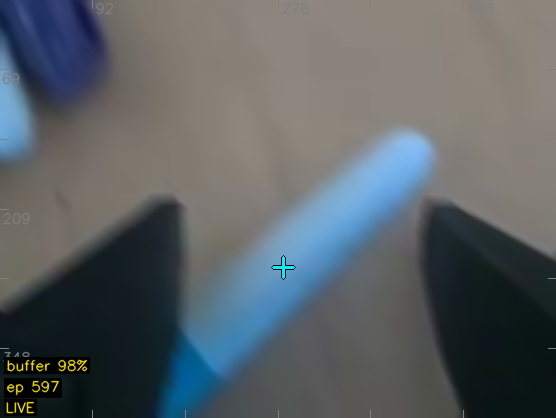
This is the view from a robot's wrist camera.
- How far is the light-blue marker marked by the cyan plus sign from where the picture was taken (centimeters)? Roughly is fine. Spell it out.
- ten centimetres
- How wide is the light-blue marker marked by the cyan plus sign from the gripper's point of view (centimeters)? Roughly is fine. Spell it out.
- one centimetre
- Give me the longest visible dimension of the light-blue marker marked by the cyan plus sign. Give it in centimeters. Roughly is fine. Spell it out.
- six centimetres
